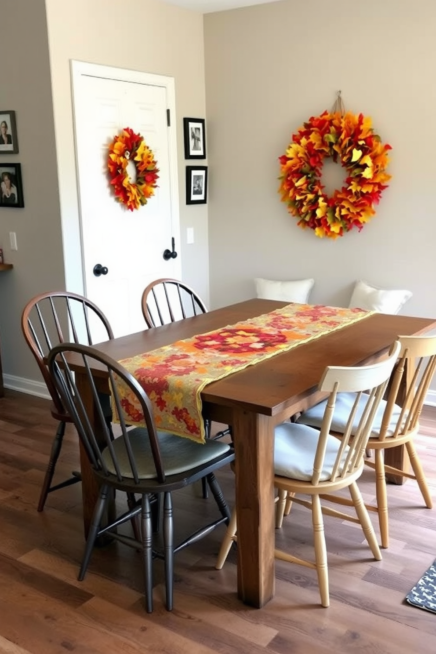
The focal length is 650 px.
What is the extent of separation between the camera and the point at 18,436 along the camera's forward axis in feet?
12.5

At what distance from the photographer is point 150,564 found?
7.26 feet

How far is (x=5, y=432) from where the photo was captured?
12.7ft

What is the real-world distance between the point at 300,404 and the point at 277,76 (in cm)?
304

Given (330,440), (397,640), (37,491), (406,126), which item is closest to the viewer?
(397,640)

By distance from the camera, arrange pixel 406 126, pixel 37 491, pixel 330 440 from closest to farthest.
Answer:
1. pixel 330 440
2. pixel 37 491
3. pixel 406 126

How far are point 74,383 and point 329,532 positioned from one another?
4.06 feet

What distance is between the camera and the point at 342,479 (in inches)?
87.5

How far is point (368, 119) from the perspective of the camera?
162 inches

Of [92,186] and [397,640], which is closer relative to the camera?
[397,640]

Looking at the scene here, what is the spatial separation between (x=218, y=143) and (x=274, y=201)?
64 centimetres

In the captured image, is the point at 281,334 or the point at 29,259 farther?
the point at 29,259

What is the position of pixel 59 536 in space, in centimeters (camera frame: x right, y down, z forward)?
(-66, 88, 272)

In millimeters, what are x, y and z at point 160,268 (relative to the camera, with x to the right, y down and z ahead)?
(-411, -420, 4664)

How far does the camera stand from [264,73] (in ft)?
14.9

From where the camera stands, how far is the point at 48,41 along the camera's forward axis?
3711mm

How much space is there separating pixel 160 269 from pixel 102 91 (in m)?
1.26

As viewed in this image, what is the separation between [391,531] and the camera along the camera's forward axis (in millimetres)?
2695

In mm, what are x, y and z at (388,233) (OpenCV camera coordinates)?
(1105, -607, 4215)

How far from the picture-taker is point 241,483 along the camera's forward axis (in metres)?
2.14

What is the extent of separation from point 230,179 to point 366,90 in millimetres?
1180

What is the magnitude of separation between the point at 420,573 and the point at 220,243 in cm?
312

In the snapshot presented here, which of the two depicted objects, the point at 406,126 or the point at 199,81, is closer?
the point at 406,126
